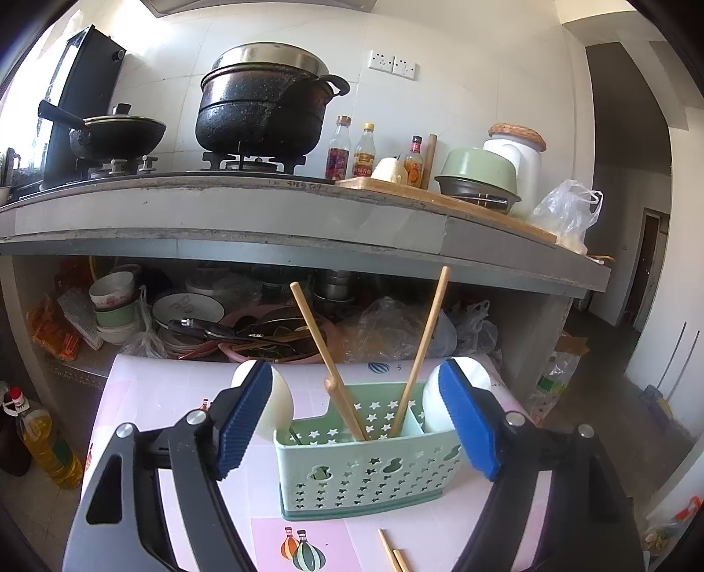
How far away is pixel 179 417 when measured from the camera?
28.2 centimetres

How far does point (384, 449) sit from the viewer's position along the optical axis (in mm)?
171

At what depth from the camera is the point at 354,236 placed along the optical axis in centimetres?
32.9

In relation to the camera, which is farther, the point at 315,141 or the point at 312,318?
the point at 315,141

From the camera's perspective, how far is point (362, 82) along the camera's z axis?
2.299ft

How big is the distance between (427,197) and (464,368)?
243mm

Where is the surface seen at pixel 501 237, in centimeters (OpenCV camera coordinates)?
(23.5, -9.2, 37.3)

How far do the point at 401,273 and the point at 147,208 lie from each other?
0.377m

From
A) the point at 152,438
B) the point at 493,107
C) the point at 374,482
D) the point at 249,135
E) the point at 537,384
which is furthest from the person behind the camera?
the point at 493,107

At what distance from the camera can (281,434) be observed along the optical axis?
0.166 meters

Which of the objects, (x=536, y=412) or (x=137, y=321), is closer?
(x=137, y=321)

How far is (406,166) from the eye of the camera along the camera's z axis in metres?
0.803

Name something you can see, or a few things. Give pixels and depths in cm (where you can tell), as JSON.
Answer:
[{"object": "big black pot", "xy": [264, 110], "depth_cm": 35.6}, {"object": "shelf", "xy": [81, 368]}, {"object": "stove counter", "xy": [308, 229], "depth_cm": 31.4}, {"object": "green star-punched utensil caddy", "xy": [365, 467], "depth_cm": 17.8}]

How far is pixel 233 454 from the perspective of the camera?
71mm

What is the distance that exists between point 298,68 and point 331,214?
11.97 inches

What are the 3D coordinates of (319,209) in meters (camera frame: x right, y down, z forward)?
(-0.039, -0.104, 0.309)

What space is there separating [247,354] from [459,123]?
3.354ft

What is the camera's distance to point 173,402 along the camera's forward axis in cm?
30.1
